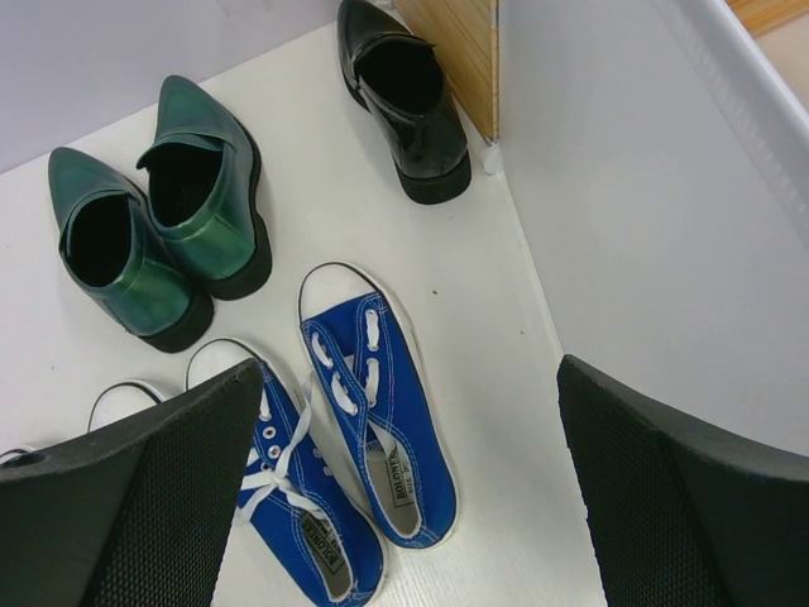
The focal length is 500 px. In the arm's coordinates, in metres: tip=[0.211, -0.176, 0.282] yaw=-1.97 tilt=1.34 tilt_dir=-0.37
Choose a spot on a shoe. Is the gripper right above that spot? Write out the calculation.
Shoe: at (395, 79)
Going straight down, the gripper lands at: (463, 478)
Offset right in the image ≈ -0.041 m
Offset up in the image ≈ 0.357 m
Image right, in the arm's axes = (cos(yaw), sin(yaw)) = (cos(-1.97), sin(-1.97)) = (-0.389, -0.921)
Image up, in the arm's axes = (-sin(yaw), cos(yaw)) = (0.921, -0.389)
Move = offset right · image right + offset up · image up = -0.041 · (-0.389, -0.921) + 0.357 · (0.921, -0.389) = (0.345, -0.101) m
Target = tip + move = (0.211, -0.176) + (0.345, -0.101) = (0.556, -0.277) m
Length of the move = √(0.345² + (-0.101)²) = 0.359 m
Lined up (within 0.02 m)? 0.359 ≥ 0.02, so no
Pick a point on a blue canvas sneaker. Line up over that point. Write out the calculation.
Blue canvas sneaker: at (321, 538)
Going straight down, the gripper lands at: (463, 478)
Offset right in the image ≈ -0.098 m
Offset up in the image ≈ -0.043 m
Image right, in the arm's axes = (cos(yaw), sin(yaw)) = (cos(-1.97), sin(-1.97)) = (-0.389, -0.921)
Image up, in the arm's axes = (-sin(yaw), cos(yaw)) = (0.921, -0.389)
Move = offset right · image right + offset up · image up = -0.098 · (-0.389, -0.921) + (-0.043) · (0.921, -0.389) = (-0.001, 0.107) m
Target = tip + move = (0.211, -0.176) + (-0.001, 0.107) = (0.210, -0.069) m
Length of the move = √((-0.001)² + 0.107²) = 0.107 m
Lined up before moving (within 0.02 m)? 0.107 ≥ 0.02, so no
